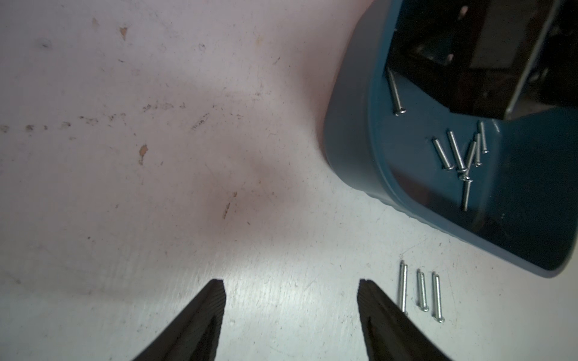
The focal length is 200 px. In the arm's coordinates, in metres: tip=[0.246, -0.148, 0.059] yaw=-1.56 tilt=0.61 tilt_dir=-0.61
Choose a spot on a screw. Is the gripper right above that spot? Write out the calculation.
Screw: at (400, 109)
Going straight down, the gripper lands at: (262, 256)
Gap right in the picture ≈ 0.123 m
Gap up in the picture ≈ 0.110 m
Picture right, in the arm's axes = (cos(yaw), sin(yaw)) = (cos(-1.56), sin(-1.56)) = (0.011, -1.000)
Picture up, in the arm's axes = (-sin(yaw), cos(yaw)) = (1.000, 0.011)
Move = gap right × picture right + gap up × picture up = 0.123 × (0.011, -1.000) + 0.110 × (1.000, 0.011) = (0.111, -0.122) m
New position = tip + move = (0.246, -0.148) + (0.111, -0.122) = (0.357, -0.270) m
Length of the move = √(0.111² + (-0.122)²) = 0.165 m
Lined up (within 0.02 m)? 0.165 ≥ 0.02, so no
